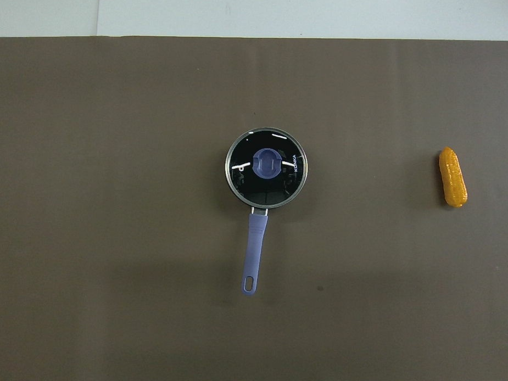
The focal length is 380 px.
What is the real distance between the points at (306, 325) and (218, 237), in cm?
27.8
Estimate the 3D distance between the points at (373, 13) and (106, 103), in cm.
69.5
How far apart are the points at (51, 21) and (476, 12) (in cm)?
106.7
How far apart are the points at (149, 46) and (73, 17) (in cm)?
20.8
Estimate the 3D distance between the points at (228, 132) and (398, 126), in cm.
40.5
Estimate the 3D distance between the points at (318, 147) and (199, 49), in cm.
38.1
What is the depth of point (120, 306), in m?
0.843
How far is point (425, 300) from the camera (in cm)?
84.9
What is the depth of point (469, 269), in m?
0.858
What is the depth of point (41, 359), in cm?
81.6
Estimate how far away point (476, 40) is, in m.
0.936
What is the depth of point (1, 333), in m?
0.818
